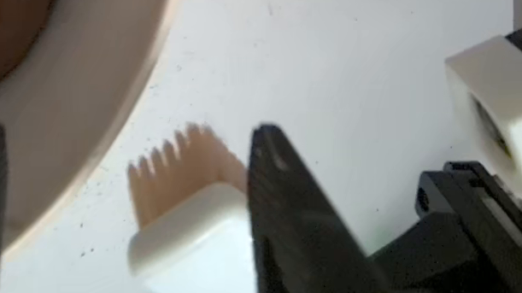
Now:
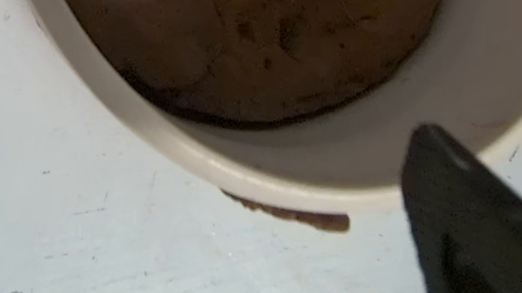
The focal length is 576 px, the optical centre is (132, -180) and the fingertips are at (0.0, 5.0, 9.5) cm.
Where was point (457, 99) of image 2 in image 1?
[33, 137]
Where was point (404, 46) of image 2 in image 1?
out of view
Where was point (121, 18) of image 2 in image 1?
out of view
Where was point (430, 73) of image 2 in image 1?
[15, 102]
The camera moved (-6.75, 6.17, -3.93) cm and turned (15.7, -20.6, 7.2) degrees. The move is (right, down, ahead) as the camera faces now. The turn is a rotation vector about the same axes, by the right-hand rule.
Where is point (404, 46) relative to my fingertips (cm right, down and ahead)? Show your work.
Match in image 1: out of view, so can't triangulate
Estimated depth: about 22.3 cm
Right of the camera: about 10.6 cm
Down from the camera: about 8.2 cm
Offset = (right, down, depth) - fingertips = (10.6, 8.2, 22.3) - (0.0, 5.0, 9.5) = (10.6, 3.2, 12.8) cm
Is that point where the fingertips would close? no
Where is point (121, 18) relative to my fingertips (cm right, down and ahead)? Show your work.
Match in image 1: out of view, so can't triangulate
Estimated depth: about 20.8 cm
Right of the camera: about -0.4 cm
Down from the camera: about 6.7 cm
Offset = (right, down, depth) - fingertips = (-0.4, 6.7, 20.8) - (0.0, 5.0, 9.5) = (-0.4, 1.7, 11.3) cm
Is that point where the fingertips would close? no
